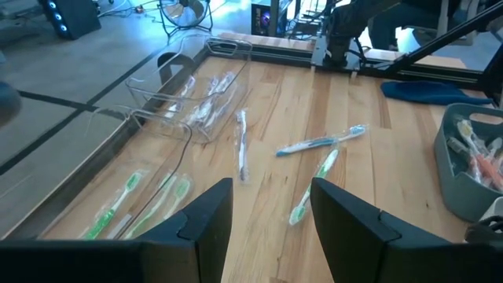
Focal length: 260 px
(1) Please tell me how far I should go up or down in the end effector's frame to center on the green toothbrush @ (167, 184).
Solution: down 14.4 centimeters
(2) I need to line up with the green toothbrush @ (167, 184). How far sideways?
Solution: left 14.9 centimeters
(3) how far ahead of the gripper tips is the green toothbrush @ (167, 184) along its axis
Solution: about 26.2 centimeters
